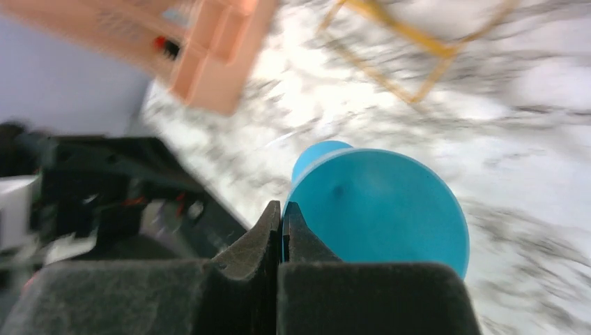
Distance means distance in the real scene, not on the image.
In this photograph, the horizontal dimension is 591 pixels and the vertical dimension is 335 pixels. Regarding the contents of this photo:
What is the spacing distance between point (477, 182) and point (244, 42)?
37.7cm

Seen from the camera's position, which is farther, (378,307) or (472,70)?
(472,70)

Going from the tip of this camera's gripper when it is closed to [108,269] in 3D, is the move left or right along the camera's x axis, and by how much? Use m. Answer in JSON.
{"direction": "left", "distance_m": 0.016}

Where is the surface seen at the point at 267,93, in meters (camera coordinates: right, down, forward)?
(-0.047, -0.121, 0.480)

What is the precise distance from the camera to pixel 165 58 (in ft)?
2.14

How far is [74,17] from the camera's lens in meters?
0.56

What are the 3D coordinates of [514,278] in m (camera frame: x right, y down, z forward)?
(0.199, 0.100, 0.273)

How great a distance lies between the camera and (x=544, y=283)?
0.26 metres

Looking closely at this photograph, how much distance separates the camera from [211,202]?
1.815 feet

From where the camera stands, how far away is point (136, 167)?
262 mm

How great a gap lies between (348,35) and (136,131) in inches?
23.54

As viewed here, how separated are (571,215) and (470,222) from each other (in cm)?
7.6

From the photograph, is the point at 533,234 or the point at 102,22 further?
the point at 102,22

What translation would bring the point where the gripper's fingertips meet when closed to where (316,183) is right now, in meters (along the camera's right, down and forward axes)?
(0.016, -0.011, 0.023)

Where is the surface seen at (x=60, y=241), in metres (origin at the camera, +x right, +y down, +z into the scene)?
(-0.218, 0.067, 0.275)

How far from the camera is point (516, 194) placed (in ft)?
0.91

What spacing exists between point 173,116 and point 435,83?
0.53m

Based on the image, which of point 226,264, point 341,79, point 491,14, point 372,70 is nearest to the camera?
point 226,264

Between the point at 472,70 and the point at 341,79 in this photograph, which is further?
the point at 341,79

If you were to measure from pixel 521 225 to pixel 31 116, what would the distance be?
0.87 metres

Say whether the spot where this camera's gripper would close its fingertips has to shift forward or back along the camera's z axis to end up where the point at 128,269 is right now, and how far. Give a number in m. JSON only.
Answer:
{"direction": "back", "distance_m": 0.115}

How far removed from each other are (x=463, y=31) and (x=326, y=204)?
262 millimetres

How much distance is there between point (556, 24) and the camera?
0.26 metres

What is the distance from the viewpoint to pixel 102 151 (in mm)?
248

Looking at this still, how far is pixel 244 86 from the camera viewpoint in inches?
20.19

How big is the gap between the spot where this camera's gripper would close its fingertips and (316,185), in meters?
0.03

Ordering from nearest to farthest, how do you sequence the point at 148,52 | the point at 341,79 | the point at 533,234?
the point at 533,234 < the point at 341,79 < the point at 148,52
